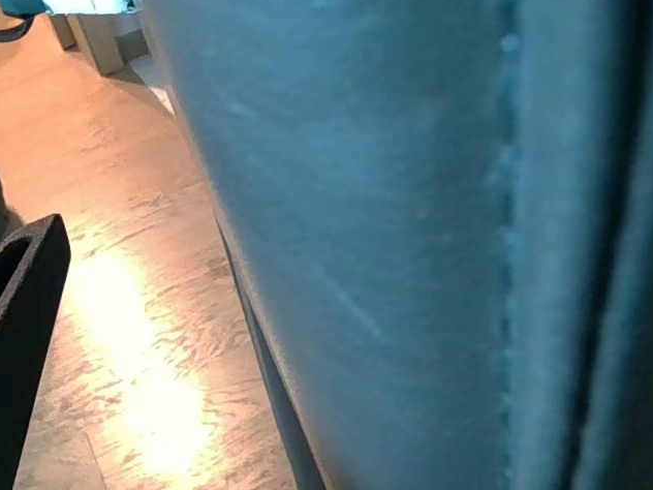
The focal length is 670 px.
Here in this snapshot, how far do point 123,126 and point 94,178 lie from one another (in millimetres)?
199

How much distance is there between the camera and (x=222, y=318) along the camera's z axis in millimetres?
1059

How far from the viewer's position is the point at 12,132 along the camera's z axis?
5.384 feet

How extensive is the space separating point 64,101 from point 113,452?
111.2 centimetres

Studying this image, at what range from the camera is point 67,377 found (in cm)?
102.0

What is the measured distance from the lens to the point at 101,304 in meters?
1.128

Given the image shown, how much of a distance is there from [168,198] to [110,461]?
0.576 metres

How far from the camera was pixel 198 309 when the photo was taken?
3.553ft

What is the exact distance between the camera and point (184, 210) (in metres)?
1.287

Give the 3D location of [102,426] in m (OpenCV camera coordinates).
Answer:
(-0.327, 0.266, 0.940)

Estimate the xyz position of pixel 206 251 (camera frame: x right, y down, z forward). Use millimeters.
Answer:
(-219, 14, 1185)

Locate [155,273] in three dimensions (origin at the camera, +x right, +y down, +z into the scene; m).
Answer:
(-0.307, 0.053, 1.164)

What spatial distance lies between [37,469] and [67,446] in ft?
0.165

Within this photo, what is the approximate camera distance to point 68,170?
1465mm

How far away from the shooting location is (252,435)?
89.2 cm

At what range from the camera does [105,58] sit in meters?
1.742

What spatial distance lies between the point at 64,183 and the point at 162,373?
631 millimetres
